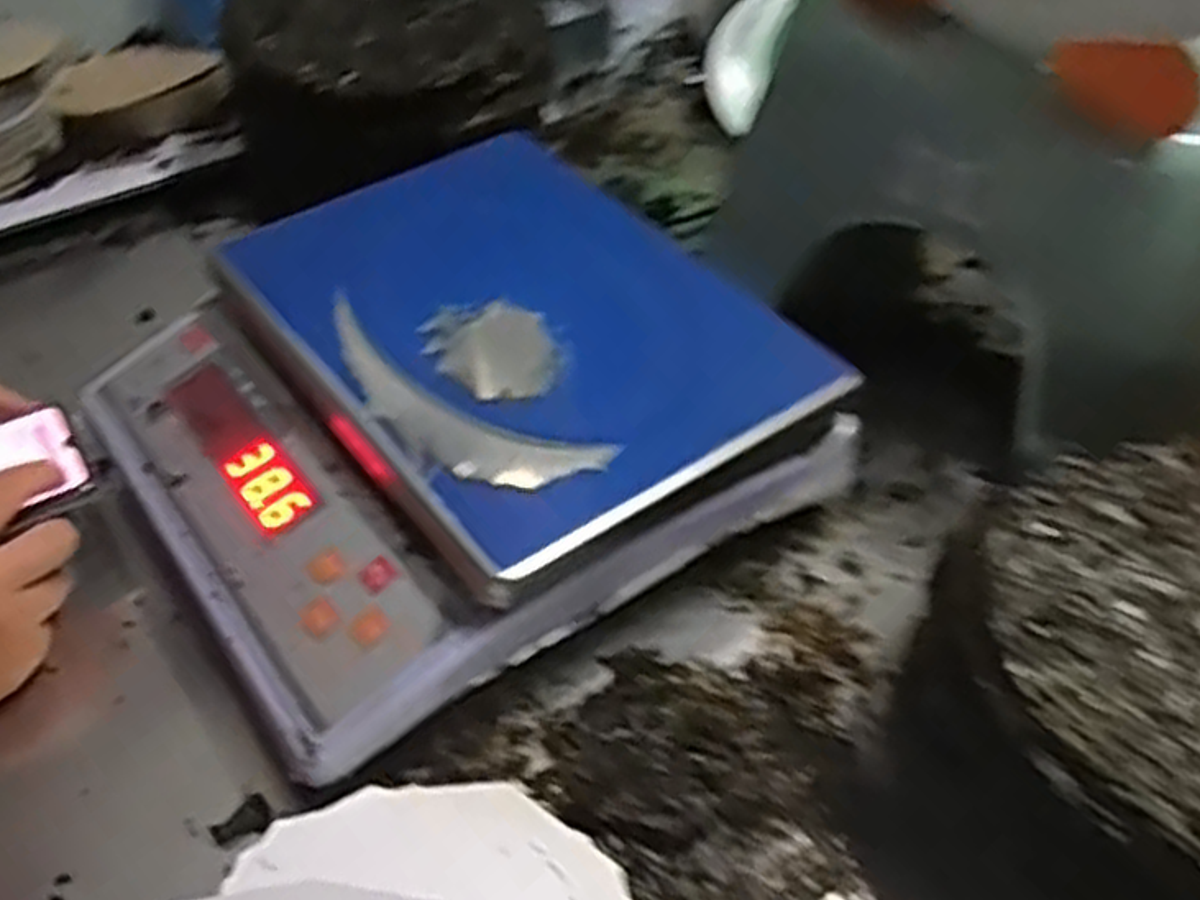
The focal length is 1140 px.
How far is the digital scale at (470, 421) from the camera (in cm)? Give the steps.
Opposite edges: (254, 710), (853, 365)
True size ≈ 34.4 cm
Apparent size = √((853 − 254)² + (710 − 365)²) = 691 px
Distance = focal length × true size / apparent size = 1140 × 34.4 / 691 = 56.8 cm
